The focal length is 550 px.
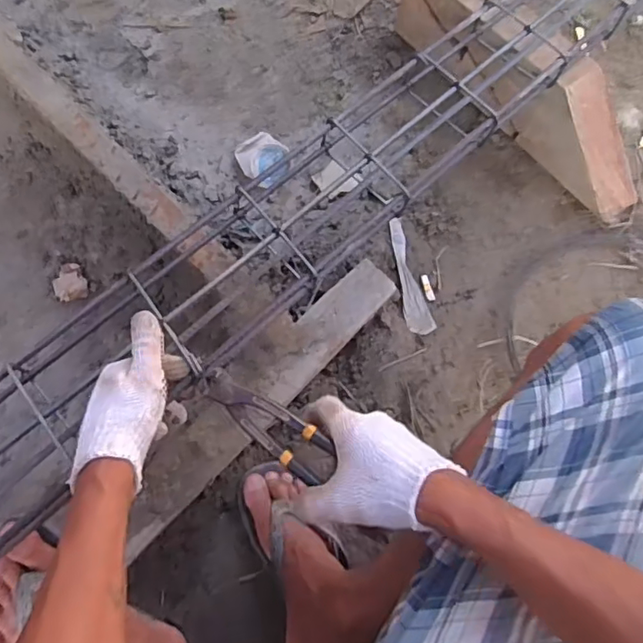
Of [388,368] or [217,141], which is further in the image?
[217,141]

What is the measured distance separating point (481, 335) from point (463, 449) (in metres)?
0.27

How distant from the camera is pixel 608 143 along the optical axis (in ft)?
2.67

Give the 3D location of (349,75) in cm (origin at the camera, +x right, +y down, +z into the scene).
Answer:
(4.9, -42.7, 91.5)

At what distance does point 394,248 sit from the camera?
85.2 centimetres

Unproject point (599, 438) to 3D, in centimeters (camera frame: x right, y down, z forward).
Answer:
(21.8, 8.8, 46.6)

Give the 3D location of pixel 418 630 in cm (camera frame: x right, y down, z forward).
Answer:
(7.2, 23.3, 46.7)

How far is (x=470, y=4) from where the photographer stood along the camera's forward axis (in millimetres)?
775

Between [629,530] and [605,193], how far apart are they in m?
0.56

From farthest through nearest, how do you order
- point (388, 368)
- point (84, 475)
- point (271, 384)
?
point (388, 368) > point (271, 384) > point (84, 475)

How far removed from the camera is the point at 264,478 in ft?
2.41

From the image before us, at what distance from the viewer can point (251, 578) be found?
0.74m

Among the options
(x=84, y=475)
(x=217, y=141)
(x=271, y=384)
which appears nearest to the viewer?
(x=84, y=475)

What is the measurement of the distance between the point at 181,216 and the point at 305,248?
18.9 cm

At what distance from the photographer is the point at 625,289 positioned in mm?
880

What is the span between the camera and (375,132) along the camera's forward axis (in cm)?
89.6

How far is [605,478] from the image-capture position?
46.0 centimetres

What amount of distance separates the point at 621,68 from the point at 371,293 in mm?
646

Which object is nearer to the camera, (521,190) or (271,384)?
(271,384)

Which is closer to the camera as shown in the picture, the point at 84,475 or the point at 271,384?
the point at 84,475

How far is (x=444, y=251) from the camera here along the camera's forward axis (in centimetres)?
86.2

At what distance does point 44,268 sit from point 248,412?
0.55 meters
